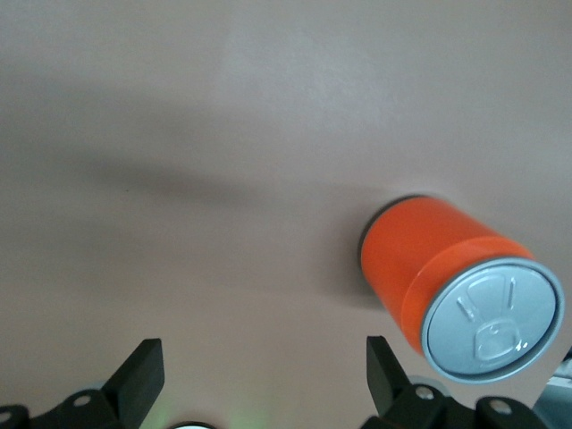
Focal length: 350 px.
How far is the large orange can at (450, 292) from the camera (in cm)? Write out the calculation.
True size ≈ 15.8 cm
Edges: (406, 337), (505, 238)
Size in the image = √((505 − 406)² + (337 − 238)²) = 140 px
Depth = focal length × true size ÷ size in the image = 350 × 15.8 ÷ 140 = 39.5 cm
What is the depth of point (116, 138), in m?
0.466
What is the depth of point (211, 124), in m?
0.472
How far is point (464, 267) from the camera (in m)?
0.358
